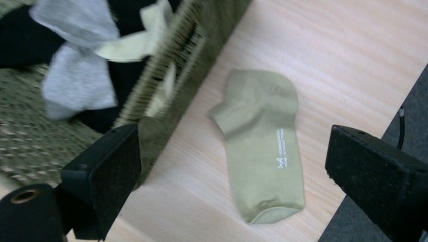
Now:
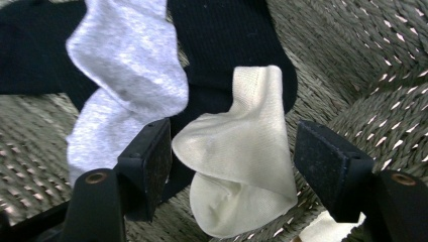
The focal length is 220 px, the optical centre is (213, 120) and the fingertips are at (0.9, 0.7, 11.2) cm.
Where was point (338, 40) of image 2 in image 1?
out of view
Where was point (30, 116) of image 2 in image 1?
[25, 85]
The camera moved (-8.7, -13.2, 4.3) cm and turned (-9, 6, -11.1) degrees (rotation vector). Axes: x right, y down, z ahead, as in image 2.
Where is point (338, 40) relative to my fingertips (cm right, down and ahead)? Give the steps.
Same point in image 1: out of view, so can't triangulate
Depth: about 17.2 cm
Right of the camera = (x - centre x) * depth / focal length = (338 - 213) * 17.2 / 220 = 9.8 cm
Down from the camera = (y - centre y) * depth / focal length = (40 - 120) * 17.2 / 220 = -6.3 cm
Offset = (right, down, depth) - fingertips = (9.8, -6.3, 17.2) - (0.9, 0.7, 11.2) = (8.9, -7.0, 6.0) cm
Between the fingers? no
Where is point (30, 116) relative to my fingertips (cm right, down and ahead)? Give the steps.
Same point in image 1: (25, 85)
Lens distortion: small
Corrected for the turn = (25, 85) rotated by (9, -6, 11.1) degrees = (-15, -2)
Shift in y = -2 - 116 = -118 px
Pixels from centre = -2 - 120 = -122 px
Depth = (focal length * move down - pixels from centre * move ahead) / shift = (220 * (-13.2) - (-122) * 4.3) / (-118) = (-2904 - (-524.6)) / (-118) = -2379.4 / (-118) = 20.2 cm
Right of the camera: about -17.0 cm
Down from the camera: about -0.4 cm
Offset = (right, down, depth) - fingertips = (-17.0, -0.4, 20.2) - (0.9, 0.7, 11.2) = (-17.9, -1.1, 9.0) cm
Between the fingers? no
